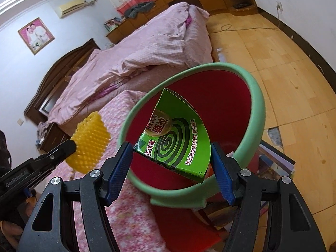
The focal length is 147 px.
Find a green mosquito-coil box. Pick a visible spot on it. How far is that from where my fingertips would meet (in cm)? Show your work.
Where the fingertips would meet: pixel (173, 146), depth ~ 12.9 cm
Green mosquito-coil box: pixel (178, 143), depth ~ 11.5 cm
Ahead = object depth - fingertip depth = 11.5 - 12.9 = -1.4 cm
Right of the fingertips ~ 0.4 cm
Down from the fingertips ~ -0.7 cm
Straight-line distance = sqrt(ahead**2 + right**2 + down**2) = sqrt((-1.4)**2 + 0.4**2 + (-0.7)**2) = 1.6 cm
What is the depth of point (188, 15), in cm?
119.9
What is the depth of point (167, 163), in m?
0.105
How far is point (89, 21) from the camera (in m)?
2.646
